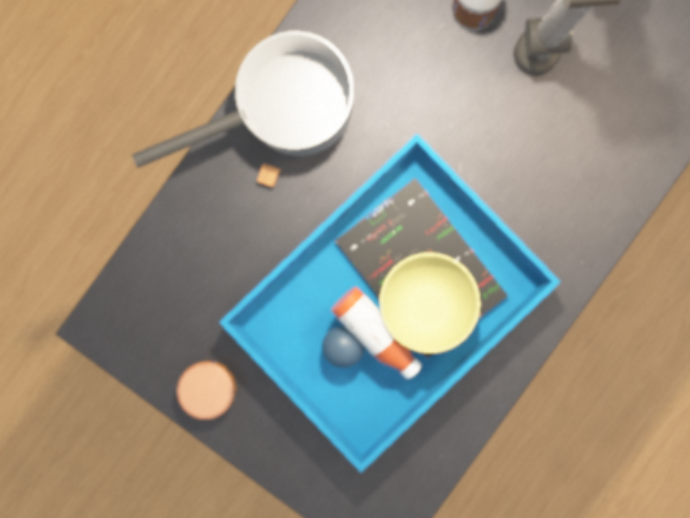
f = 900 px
Along the camera's viewing axis, pixel (307, 354) is 1.39 m out.
In camera coordinates, the can at (207, 390) has a depth of 1.36 m.
The depth at pixel (486, 46) is 1.39 m.
Depth comparison of pixel (577, 5) and the bottle at (374, 332): the farther is the bottle at (374, 332).
Measured in 3D, the distance from the pot at (281, 99) to pixel (307, 354) is 0.40 m.
The estimated depth of pixel (586, 338) from the camera is 2.10 m.
